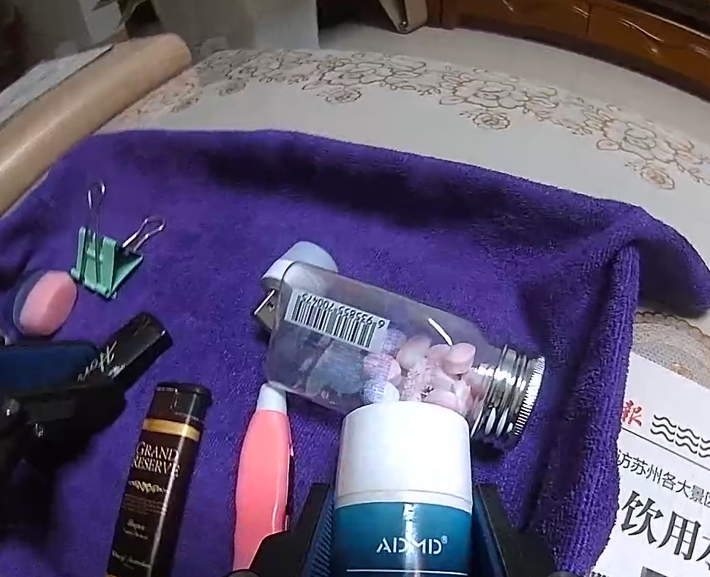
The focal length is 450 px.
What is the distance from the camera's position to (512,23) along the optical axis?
156.2 centimetres

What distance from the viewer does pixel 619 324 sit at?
0.388ft

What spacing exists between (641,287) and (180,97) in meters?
0.405

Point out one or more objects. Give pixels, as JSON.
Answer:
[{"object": "clear pill bottle", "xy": [394, 360]}]

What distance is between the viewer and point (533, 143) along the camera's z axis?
25.4 centimetres

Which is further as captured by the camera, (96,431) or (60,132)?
(60,132)

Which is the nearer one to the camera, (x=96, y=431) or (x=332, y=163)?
(x=96, y=431)

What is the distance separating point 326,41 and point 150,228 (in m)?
1.827

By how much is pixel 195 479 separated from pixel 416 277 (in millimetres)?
112

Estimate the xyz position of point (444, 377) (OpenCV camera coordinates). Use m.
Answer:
(0.023, 0.023, 0.114)

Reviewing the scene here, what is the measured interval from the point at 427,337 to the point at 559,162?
179 mm

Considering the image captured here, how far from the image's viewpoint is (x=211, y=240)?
0.213 metres

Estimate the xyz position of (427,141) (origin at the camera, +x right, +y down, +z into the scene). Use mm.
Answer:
(41, -90, 261)

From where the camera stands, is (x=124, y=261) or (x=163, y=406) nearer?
(x=163, y=406)

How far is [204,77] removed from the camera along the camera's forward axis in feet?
1.335

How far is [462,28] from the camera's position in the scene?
1.714m

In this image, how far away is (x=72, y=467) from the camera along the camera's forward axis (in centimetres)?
14.2

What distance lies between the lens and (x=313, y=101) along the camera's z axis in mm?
318
